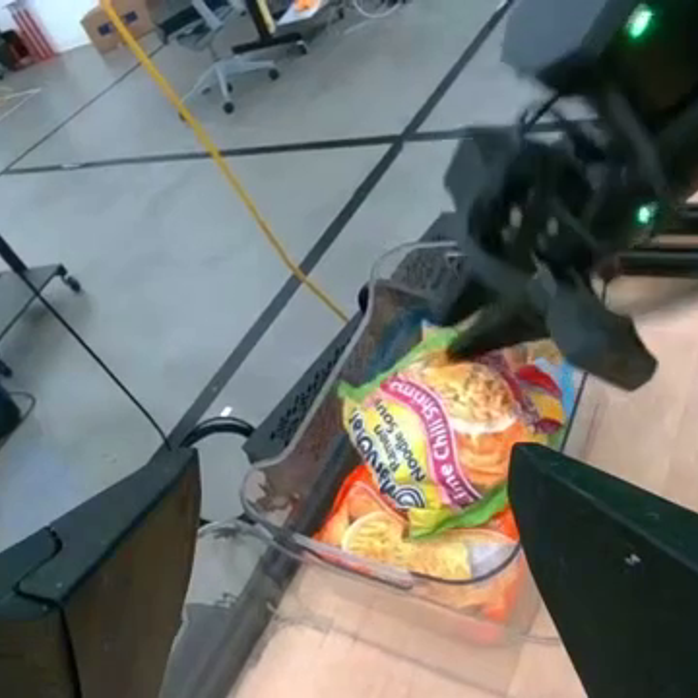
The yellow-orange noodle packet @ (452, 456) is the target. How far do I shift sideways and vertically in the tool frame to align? The alignment correction needed for the yellow-orange noodle packet @ (452, 456) in the end effector's frame is 0.080 m right and 0.120 m down.
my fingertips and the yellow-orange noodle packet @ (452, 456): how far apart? The yellow-orange noodle packet @ (452, 456) is 0.262 m away.
